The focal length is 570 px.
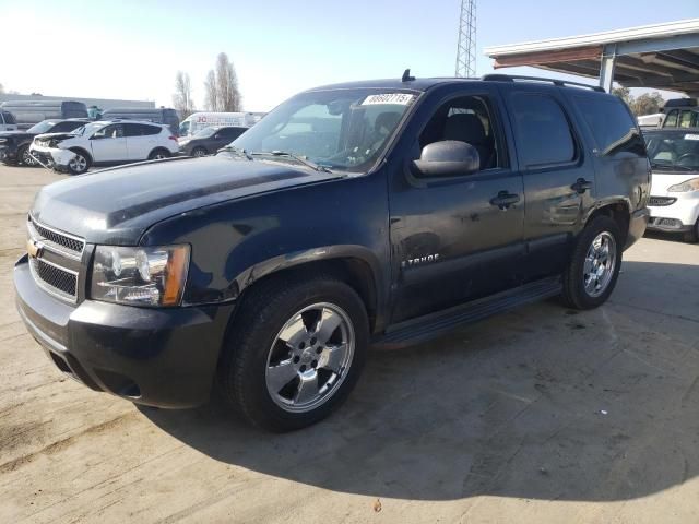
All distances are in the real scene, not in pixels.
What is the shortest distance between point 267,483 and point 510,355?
2206 millimetres

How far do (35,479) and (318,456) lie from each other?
1341 mm

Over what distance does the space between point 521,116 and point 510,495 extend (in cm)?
275

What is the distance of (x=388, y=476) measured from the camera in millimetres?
2752

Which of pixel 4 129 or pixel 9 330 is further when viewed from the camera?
pixel 4 129

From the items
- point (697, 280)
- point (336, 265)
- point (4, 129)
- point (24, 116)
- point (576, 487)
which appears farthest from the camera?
point (24, 116)

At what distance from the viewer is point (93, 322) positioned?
251cm

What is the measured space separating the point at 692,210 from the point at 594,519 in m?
7.28

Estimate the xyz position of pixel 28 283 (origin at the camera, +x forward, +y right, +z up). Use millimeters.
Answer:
(3111, -1761, -117)

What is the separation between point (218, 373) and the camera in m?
2.82

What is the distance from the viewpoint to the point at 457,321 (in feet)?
12.4

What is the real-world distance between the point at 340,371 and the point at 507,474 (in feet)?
3.38

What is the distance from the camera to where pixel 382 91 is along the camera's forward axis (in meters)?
3.81

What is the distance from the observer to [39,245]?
2994 millimetres

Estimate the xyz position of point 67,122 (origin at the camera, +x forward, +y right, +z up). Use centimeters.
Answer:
(2248, -1121, 553)

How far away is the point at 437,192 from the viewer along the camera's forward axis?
3.47 m

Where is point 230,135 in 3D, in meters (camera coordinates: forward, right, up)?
(23.12, -4.84, 5.15)

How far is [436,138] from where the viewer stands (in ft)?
12.5

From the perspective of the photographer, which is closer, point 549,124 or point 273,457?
point 273,457

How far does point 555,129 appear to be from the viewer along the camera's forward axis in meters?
4.54

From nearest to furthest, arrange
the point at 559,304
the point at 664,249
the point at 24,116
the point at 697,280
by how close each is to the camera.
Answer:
the point at 559,304
the point at 697,280
the point at 664,249
the point at 24,116

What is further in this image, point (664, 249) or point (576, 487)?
point (664, 249)

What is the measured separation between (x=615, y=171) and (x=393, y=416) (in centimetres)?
324
